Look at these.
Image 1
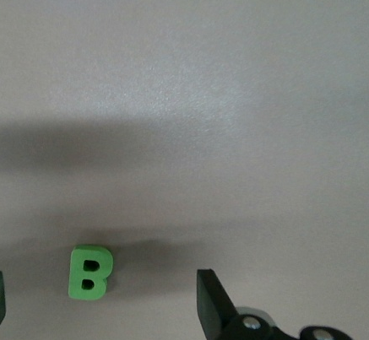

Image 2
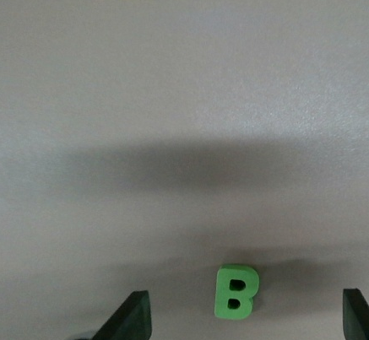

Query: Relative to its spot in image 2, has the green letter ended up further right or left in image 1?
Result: left
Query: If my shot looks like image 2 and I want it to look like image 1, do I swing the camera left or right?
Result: right
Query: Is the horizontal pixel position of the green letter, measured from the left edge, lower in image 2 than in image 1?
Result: no
